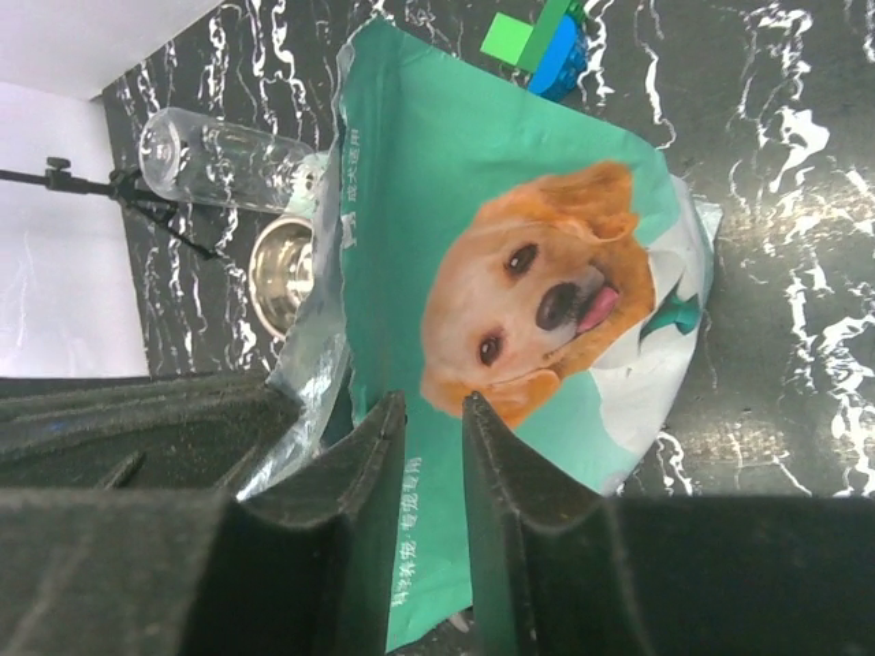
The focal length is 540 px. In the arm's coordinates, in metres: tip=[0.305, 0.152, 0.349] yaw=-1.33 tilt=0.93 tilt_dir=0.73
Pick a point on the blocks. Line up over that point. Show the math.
Blocks: at (547, 41)
Where the gripper would land: (547, 367)
Gap right in the image ≈ -0.083 m
Gap up in the image ≈ 0.232 m
Image right, in the arm's axes = (cos(yaw), sin(yaw)) = (cos(-1.33), sin(-1.33)) = (0.238, -0.971)
Image up, in the arm's axes = (-sin(yaw), cos(yaw)) = (0.971, 0.238)
Move = gap right × image right + gap up × image up = -0.083 × (0.238, -0.971) + 0.232 × (0.971, 0.238) = (0.206, 0.136) m
Goal = tip + move = (0.305, 0.152) + (0.206, 0.136) = (0.511, 0.288) m
Length of the move = √(0.206² + 0.136²) = 0.247 m
Lined up to begin with (within 0.02 m)? 0.247 ≥ 0.02, so no
